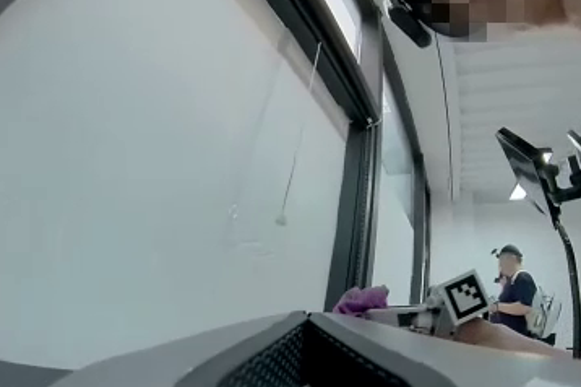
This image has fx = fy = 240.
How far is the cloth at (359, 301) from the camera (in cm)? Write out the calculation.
True size ≈ 8.4 cm
Opposite edges: (338, 301), (387, 301)
Size in the image = 387 − 338 = 49 px
Depth = focal length × true size / size in the image = 240 × 8.4 / 49 = 41.1 cm
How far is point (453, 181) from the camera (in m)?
2.39
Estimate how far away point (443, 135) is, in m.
1.88
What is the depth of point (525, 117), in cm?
167.6
